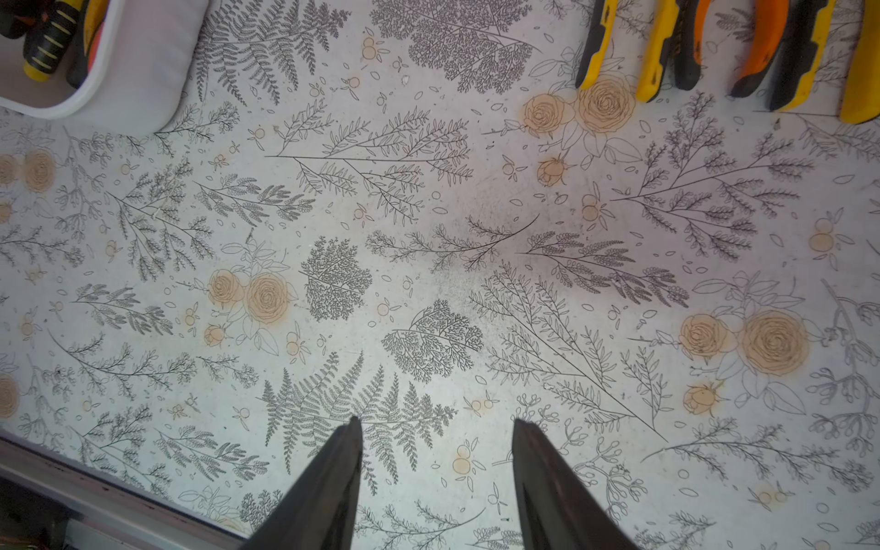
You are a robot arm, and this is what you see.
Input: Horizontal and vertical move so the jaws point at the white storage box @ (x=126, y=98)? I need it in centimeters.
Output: left 22.4; up 9.1
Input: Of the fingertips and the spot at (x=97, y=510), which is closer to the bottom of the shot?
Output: the spot at (x=97, y=510)
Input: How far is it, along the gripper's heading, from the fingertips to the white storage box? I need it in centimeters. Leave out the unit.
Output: 18.6
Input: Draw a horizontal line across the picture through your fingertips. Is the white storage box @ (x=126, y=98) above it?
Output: yes
